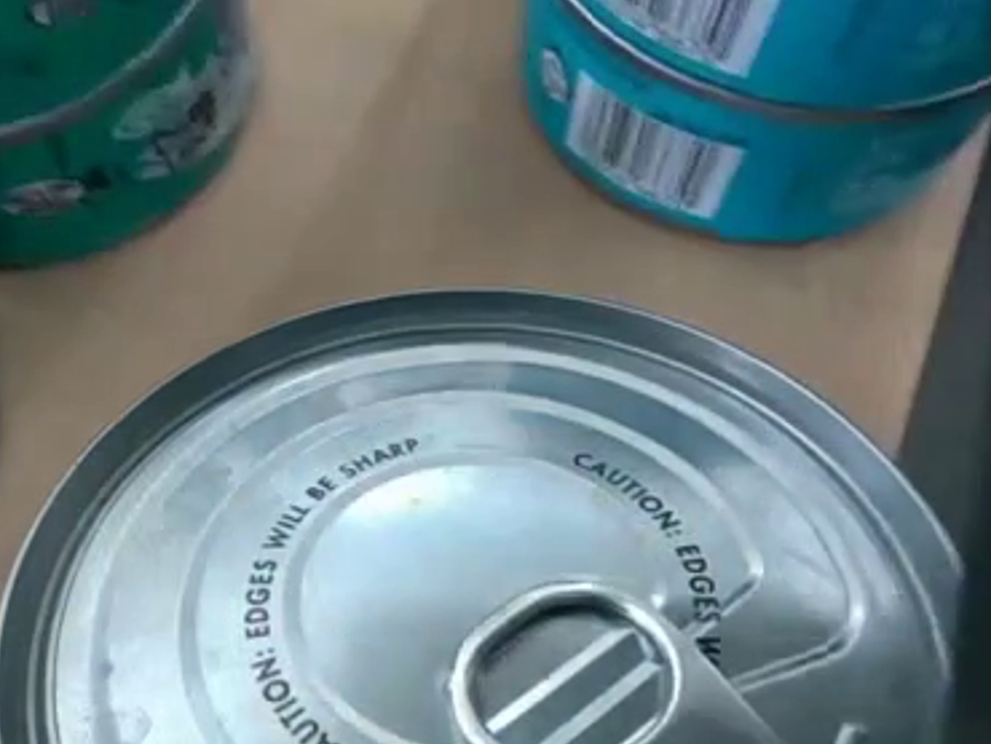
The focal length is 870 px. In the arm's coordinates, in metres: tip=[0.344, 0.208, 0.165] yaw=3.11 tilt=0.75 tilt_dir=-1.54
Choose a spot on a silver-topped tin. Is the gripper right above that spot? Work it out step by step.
Silver-topped tin: at (432, 694)
Where the gripper would land: (465, 636)
Offset right in the picture ≈ -0.005 m
Offset up in the picture ≈ -0.012 m
Picture right, in the arm's axes = (cos(yaw), sin(yaw)) = (cos(3.11), sin(3.11)) = (-1.000, 0.032)
Picture up, in the arm's axes = (-sin(yaw), cos(yaw)) = (-0.032, -1.000)
Move = offset right × picture right + offset up × picture up = -0.005 × (-1.000, 0.032) + (-0.012) × (-0.032, -1.000) = (0.005, 0.012) m
Goal = tip + move = (0.344, 0.208) + (0.005, 0.012) = (0.349, 0.220) m
Length of the move = √(0.005² + 0.012²) = 0.013 m
Lined up (within 0.02 m)? 0.013 < 0.02, so yes
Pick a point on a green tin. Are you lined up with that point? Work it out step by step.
Green tin: at (30, 129)
Where the gripper would land: (465, 636)
Offset right in the picture ≈ -0.066 m
Offset up in the picture ≈ 0.079 m
Picture right, in the arm's axes = (cos(yaw), sin(yaw)) = (cos(3.11), sin(3.11)) = (-1.000, 0.032)
Picture up, in the arm's axes = (-sin(yaw), cos(yaw)) = (-0.032, -1.000)
Move = offset right × picture right + offset up × picture up = -0.066 × (-1.000, 0.032) + 0.079 × (-0.032, -1.000) = (0.063, -0.081) m
Goal = tip + move = (0.344, 0.208) + (0.063, -0.081) = (0.407, 0.127) m
Length of the move = √(0.063² + (-0.081)²) = 0.103 m
Lined up (within 0.02 m)? 0.103 ≥ 0.02, so no
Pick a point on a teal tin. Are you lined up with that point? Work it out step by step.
Teal tin: at (753, 113)
Where the gripper would land: (465, 636)
Offset right in the picture ≈ 0.046 m
Offset up in the picture ≈ 0.075 m
Picture right, in the arm's axes = (cos(yaw), sin(yaw)) = (cos(3.11), sin(3.11)) = (-1.000, 0.032)
Picture up, in the arm's axes = (-sin(yaw), cos(yaw)) = (-0.032, -1.000)
Move = offset right × picture right + offset up × picture up = 0.046 × (-1.000, 0.032) + 0.075 × (-0.032, -1.000) = (-0.048, -0.074) m
Goal = tip + move = (0.344, 0.208) + (-0.048, -0.074) = (0.296, 0.134) m
Length of the move = √((-0.048)² + (-0.074)²) = 0.088 m
Lined up (within 0.02 m)? 0.088 ≥ 0.02, so no
